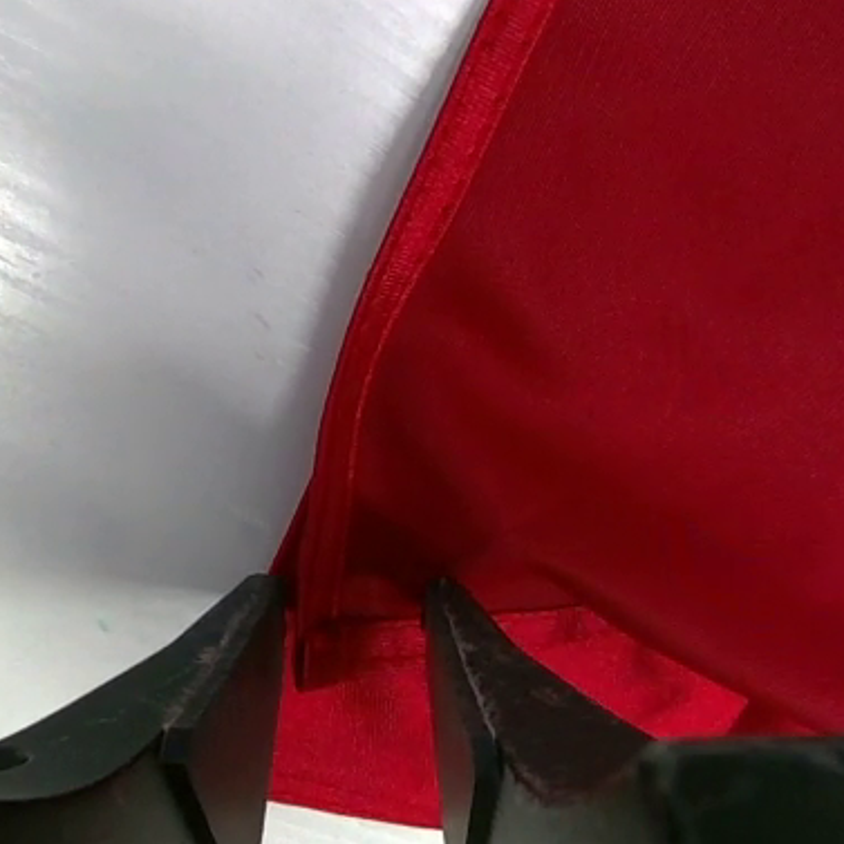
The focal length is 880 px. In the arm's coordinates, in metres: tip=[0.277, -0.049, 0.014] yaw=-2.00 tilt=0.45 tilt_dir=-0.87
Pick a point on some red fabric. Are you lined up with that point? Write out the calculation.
Red fabric: pixel (717, 372)
Going straight down, the gripper lands at: (349, 585)
Offset right in the picture ≈ 0.064 m
Offset up in the picture ≈ 0.033 m
Picture right, in the arm's axes = (cos(yaw), sin(yaw)) = (cos(-2.00), sin(-2.00)) = (-0.416, -0.909)
Picture up, in the arm's axes = (-sin(yaw), cos(yaw)) = (0.909, -0.416)
Move = offset right × picture right + offset up × picture up = 0.064 × (-0.416, -0.909) + 0.033 × (0.909, -0.416) = (0.003, -0.072) m
Goal = tip + move = (0.277, -0.049) + (0.003, -0.072) = (0.280, -0.121) m
Distance to move = √(0.003² + (-0.072)²) = 0.072 m
Lined up (within 0.02 m)? 0.072 ≥ 0.02, so no
